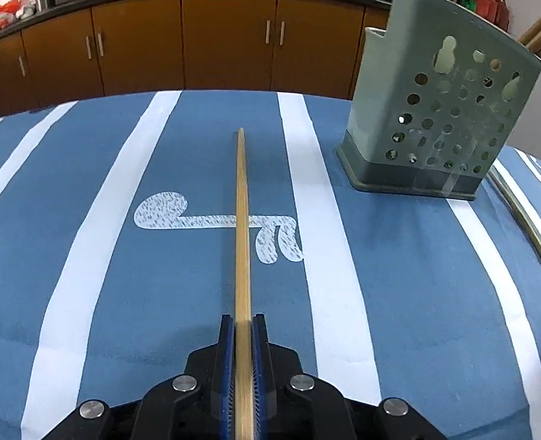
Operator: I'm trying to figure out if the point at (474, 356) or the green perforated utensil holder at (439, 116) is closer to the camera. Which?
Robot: point at (474, 356)
